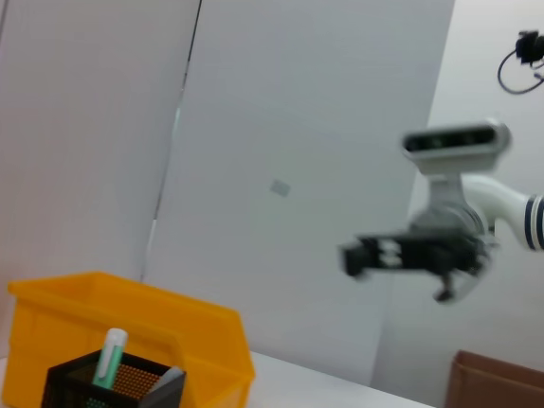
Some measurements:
- Tell me the distance from the viewpoint to the point at (282, 117).
[A] 17.7 in
[B] 4.0 in
[C] 8.4 in
[D] 37.1 in
- D
- how far is it the point at (249, 19) to the pen holder at (110, 401)
[A] 28.8 in
[B] 17.9 in
[C] 11.1 in
[D] 6.9 in
- A
- Estimate the camera's range to the pen holder at (110, 401).
[A] 14.6 in
[B] 28.7 in
- A
- What distance is the point at (405, 314) from the camera at?
[A] 116.4 in
[B] 65.3 in
- A
- Camera-to-point at (249, 19) range?
[A] 57.1 in
[B] 37.7 in
- B
